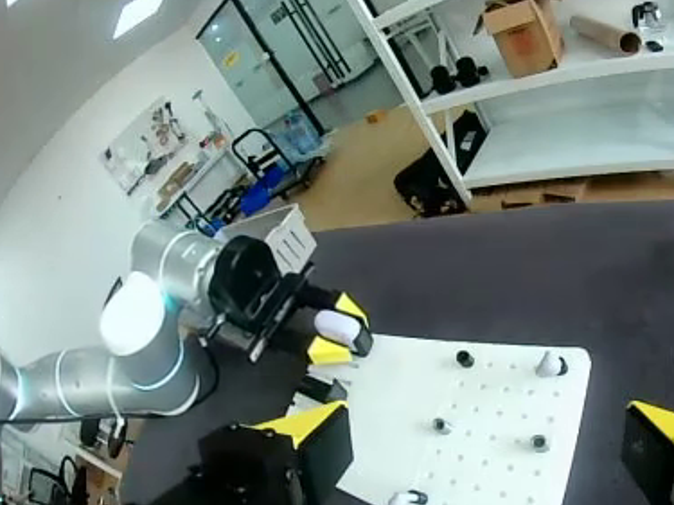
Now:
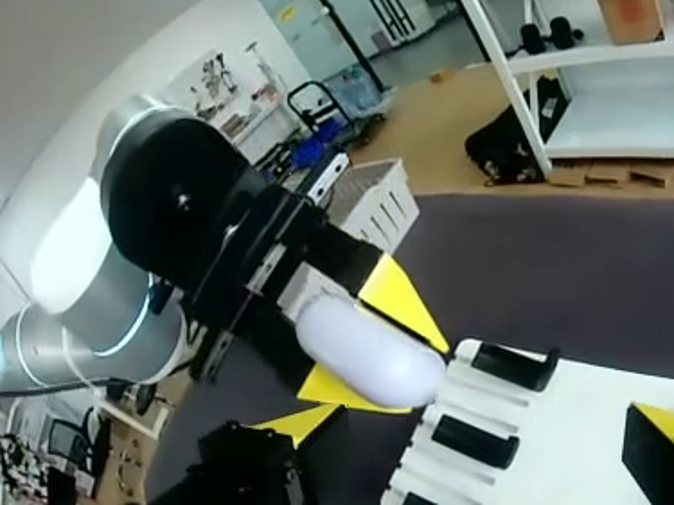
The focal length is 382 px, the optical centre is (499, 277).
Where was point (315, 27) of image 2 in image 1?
[257, 73]
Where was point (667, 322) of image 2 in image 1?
[457, 302]
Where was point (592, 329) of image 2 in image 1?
[408, 313]
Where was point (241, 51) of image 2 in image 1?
[188, 99]
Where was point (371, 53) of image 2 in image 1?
[311, 95]
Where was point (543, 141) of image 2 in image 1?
[461, 173]
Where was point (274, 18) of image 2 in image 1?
[218, 65]
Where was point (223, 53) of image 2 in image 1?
[171, 101]
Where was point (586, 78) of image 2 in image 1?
[501, 109]
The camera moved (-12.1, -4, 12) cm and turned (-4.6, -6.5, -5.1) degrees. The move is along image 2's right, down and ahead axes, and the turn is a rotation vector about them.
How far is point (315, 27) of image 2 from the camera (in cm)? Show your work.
Same point in image 1: (257, 73)
Lens distortion: too large to triangulate
Estimated depth ≈ 307.0 cm
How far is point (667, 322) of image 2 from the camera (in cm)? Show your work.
Same point in image 1: (457, 302)
Lens distortion: too large to triangulate
Estimated depth ≈ 25.7 cm
